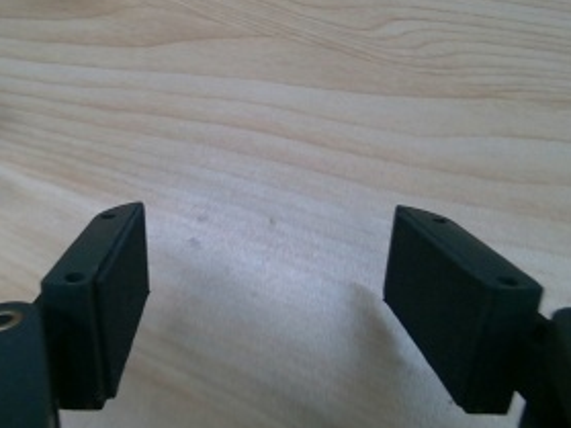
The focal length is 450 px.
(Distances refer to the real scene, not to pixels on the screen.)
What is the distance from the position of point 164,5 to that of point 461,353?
15.9 cm

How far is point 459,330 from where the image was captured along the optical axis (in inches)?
3.06

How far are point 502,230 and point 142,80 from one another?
12.0cm

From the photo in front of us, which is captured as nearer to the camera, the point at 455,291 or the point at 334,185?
the point at 455,291

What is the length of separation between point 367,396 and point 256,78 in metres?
0.104

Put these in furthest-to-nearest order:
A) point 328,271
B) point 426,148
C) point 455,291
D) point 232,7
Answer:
point 232,7 → point 426,148 → point 328,271 → point 455,291

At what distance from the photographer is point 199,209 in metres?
0.125

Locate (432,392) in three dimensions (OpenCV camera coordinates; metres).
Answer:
(0.033, 0.041, 0.105)

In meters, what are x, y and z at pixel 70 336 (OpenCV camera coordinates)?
(-0.034, 0.019, 0.066)

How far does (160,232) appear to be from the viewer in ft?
0.397

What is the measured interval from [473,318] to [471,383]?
11 millimetres

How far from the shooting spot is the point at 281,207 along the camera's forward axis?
4.99 inches

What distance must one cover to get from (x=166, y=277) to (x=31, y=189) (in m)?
0.053

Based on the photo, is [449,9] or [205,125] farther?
[449,9]

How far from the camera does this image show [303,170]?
0.437ft

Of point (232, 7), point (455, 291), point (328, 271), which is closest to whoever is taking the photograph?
point (455, 291)

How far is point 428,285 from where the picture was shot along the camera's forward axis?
0.086m

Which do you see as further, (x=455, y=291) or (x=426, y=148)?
(x=426, y=148)

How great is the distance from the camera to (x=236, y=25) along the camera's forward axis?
16.4cm

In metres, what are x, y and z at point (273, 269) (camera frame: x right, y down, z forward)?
(-0.004, 0.015, 0.118)

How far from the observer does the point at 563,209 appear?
131 mm

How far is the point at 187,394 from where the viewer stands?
0.331 ft

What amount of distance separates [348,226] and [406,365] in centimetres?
3.8
